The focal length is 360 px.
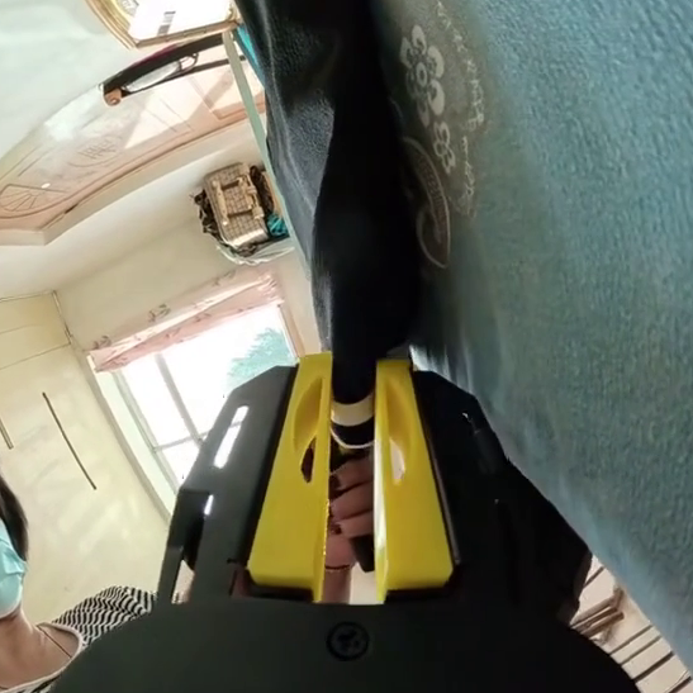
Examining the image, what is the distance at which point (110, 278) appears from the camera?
10.143 feet

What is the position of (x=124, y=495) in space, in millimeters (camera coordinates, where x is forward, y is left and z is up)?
(3290, 2477, -1634)

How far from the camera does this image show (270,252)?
260.9cm

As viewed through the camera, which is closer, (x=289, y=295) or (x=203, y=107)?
(x=203, y=107)

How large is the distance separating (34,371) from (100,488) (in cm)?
135.3

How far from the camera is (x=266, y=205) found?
94.02 inches

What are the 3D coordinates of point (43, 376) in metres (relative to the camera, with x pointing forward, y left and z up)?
(2.685, 2.921, -0.254)

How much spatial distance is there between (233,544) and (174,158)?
245.8cm

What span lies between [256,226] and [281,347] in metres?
1.505

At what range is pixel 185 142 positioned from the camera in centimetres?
185.6

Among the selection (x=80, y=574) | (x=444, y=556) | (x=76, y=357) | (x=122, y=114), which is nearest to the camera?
(x=444, y=556)

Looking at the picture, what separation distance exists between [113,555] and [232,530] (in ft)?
13.390

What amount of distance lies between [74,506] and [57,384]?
47.36 inches

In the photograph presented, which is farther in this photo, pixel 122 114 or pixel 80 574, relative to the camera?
pixel 80 574

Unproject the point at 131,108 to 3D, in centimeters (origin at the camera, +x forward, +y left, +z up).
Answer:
(122.8, 96.3, 108.5)

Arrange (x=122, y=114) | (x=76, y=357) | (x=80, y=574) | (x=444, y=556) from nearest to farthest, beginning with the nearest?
(x=444, y=556) < (x=122, y=114) < (x=80, y=574) < (x=76, y=357)

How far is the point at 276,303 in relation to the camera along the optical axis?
320.7 centimetres

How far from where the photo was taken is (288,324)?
336.0 centimetres

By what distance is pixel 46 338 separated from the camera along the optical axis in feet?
9.268

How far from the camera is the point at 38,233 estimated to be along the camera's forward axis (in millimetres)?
1868

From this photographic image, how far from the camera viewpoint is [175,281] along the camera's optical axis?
3.154 meters

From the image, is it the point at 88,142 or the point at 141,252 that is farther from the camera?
the point at 141,252

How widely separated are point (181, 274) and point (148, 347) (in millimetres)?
832
